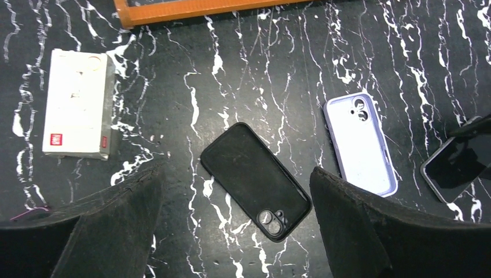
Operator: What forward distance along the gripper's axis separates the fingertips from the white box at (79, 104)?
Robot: Roughly 116 mm ahead of the tips.
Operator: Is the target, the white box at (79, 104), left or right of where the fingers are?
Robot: Left, I think.
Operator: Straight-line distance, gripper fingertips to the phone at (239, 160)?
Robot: 170 mm.
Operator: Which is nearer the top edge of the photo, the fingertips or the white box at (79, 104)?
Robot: The white box at (79, 104) is closer to the top edge than the fingertips.
